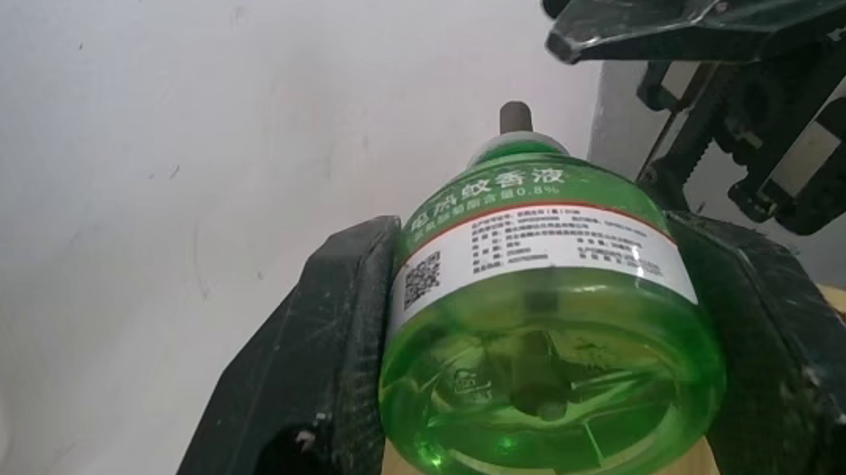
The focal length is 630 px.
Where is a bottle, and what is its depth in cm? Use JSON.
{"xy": [552, 323], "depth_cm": 6.7}
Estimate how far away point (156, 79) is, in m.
0.203
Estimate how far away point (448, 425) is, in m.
0.077
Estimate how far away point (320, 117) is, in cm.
28.6
